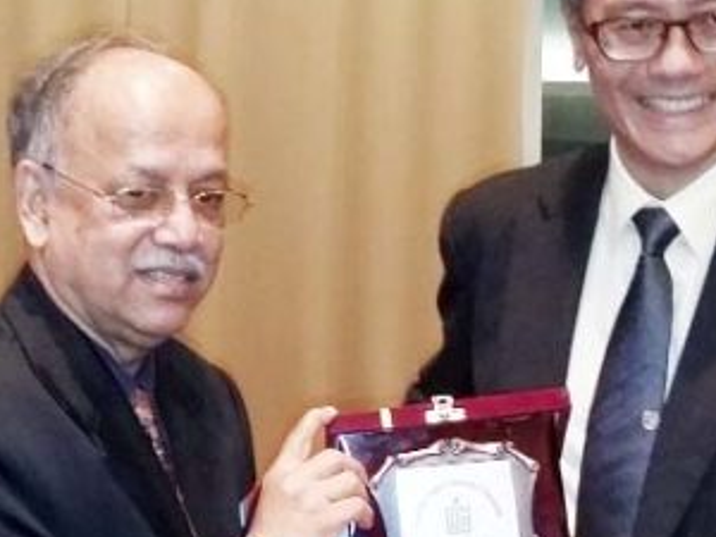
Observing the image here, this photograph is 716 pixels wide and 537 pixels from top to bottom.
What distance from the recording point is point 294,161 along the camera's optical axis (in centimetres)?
455

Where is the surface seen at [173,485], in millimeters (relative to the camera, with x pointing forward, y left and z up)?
(1600, 174, -204)

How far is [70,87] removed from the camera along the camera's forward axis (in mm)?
1590

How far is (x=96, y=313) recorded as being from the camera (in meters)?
1.60

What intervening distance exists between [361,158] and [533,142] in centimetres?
64

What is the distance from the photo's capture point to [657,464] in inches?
62.7

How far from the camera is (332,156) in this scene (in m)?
4.57

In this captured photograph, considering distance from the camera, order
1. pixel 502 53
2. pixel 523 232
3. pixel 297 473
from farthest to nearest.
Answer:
1. pixel 502 53
2. pixel 523 232
3. pixel 297 473

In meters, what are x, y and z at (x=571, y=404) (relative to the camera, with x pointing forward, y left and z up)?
(1.65, -0.20, -0.13)

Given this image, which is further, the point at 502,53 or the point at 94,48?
the point at 502,53

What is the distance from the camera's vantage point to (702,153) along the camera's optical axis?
170 centimetres

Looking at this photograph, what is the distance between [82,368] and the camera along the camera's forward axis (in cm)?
156

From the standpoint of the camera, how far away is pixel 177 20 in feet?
14.8

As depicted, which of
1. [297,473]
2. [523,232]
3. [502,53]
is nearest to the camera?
[297,473]

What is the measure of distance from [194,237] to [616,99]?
442mm

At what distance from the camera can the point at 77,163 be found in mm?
1571

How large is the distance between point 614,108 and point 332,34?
2861 millimetres

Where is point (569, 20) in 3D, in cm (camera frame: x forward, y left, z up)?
(178, -21, 25)

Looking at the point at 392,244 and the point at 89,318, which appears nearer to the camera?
the point at 89,318

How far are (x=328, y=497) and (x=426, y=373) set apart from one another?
0.54 m

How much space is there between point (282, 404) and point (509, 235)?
2.80m

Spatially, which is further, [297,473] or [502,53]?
[502,53]

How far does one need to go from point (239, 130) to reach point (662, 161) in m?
2.90
